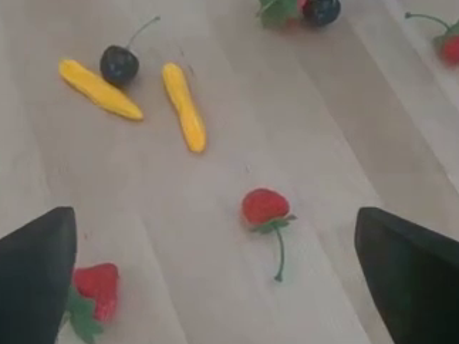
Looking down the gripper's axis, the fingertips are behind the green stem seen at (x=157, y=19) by 10.0 inches.
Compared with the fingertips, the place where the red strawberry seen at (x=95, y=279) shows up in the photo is lower.
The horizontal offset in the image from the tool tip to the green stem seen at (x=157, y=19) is 1.2 inches left.
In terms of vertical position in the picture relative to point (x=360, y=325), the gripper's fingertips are further up.
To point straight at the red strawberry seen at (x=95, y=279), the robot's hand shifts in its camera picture down.
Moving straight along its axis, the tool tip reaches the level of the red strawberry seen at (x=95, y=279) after 4.2 inches.
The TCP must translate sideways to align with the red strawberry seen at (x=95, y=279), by 2.2 inches left.
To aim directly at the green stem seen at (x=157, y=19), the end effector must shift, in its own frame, up.
